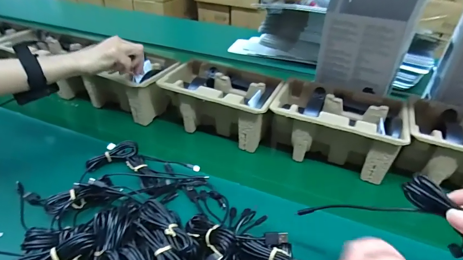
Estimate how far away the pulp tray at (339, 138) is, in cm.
56.2
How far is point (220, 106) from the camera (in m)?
0.570
